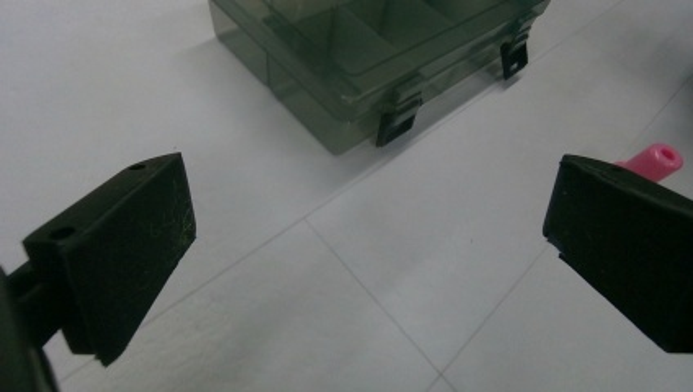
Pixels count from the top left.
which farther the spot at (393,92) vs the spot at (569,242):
the spot at (393,92)
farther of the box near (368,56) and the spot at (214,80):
the spot at (214,80)
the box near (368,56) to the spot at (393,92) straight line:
0.022 m
